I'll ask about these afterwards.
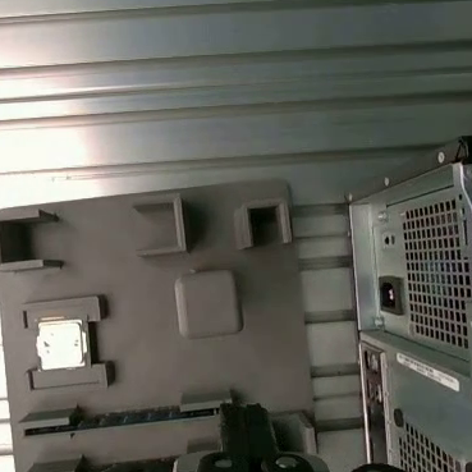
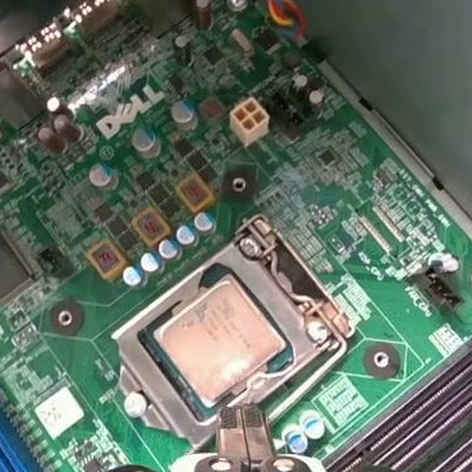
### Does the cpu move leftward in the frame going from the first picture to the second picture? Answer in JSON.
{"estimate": "no"}

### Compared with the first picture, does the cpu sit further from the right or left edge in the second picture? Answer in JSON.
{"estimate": "left"}

